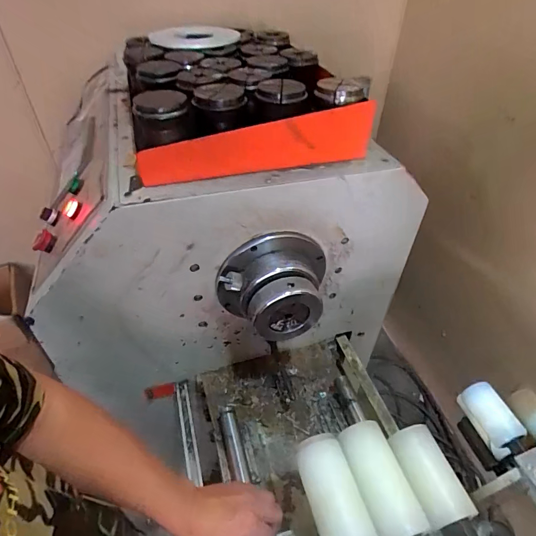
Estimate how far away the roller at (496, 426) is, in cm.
38.8
